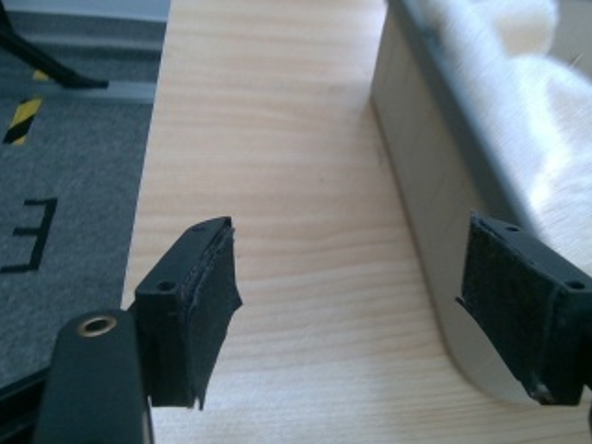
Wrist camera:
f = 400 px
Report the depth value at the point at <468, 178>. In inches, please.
5.9 in
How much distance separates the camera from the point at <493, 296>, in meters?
0.088 m
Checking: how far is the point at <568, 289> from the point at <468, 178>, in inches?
3.6 in
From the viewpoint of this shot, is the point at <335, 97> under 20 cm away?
no
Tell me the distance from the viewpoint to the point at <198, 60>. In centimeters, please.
30.9 cm
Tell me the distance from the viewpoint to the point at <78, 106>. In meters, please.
1.098 m
